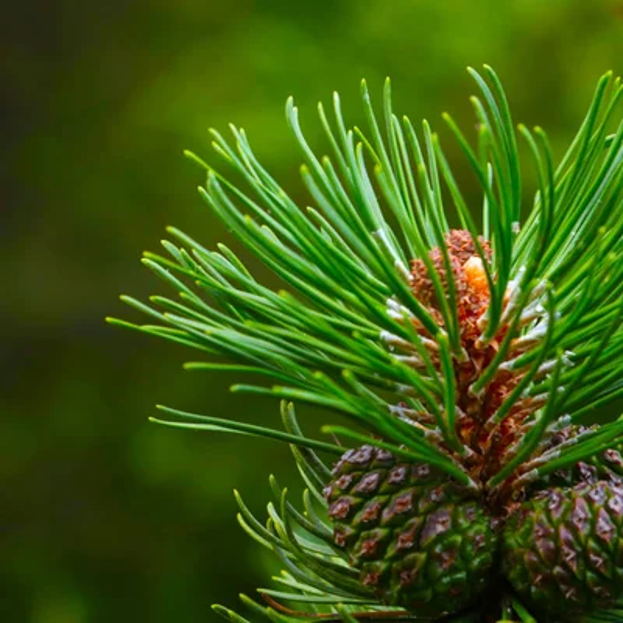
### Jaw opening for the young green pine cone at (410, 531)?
Around 23mm.

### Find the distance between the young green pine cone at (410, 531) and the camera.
Around 293mm.

